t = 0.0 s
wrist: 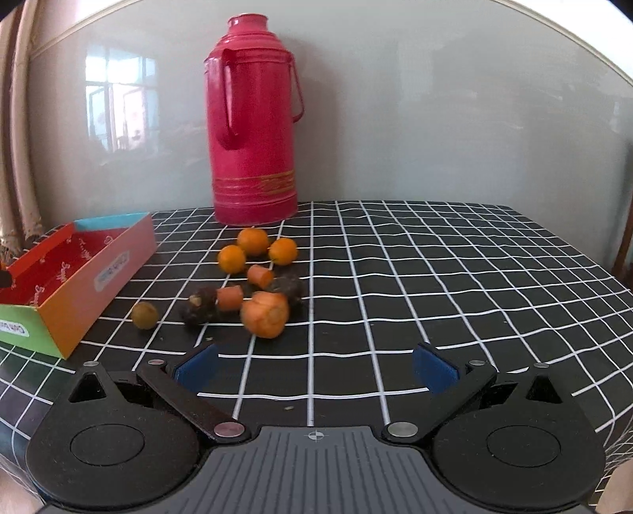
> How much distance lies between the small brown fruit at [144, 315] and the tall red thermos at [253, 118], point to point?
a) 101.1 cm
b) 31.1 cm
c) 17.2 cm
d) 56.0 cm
b
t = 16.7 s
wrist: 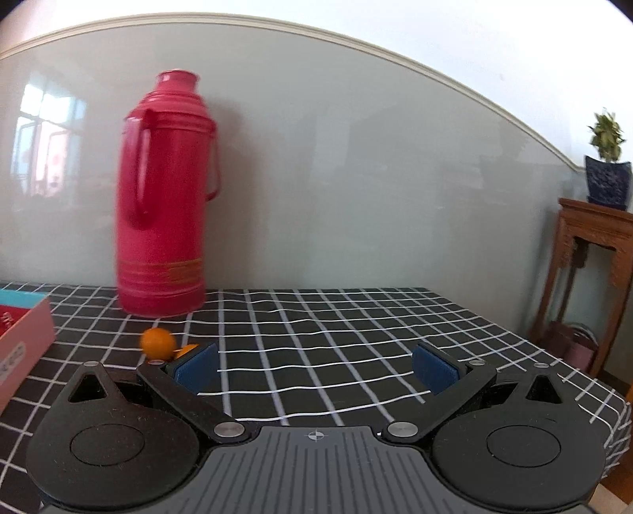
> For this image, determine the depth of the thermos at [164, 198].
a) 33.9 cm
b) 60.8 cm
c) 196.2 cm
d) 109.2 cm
a
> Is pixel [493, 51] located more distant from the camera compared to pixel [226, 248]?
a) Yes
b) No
a
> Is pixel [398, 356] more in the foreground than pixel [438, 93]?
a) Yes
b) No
a
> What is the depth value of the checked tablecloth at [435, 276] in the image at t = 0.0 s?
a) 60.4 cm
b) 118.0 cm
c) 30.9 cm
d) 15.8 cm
c
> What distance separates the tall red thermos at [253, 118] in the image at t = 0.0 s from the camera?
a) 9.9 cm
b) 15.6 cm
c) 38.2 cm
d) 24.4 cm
c
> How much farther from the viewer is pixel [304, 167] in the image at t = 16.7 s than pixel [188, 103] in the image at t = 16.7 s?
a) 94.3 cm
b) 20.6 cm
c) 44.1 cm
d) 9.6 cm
b
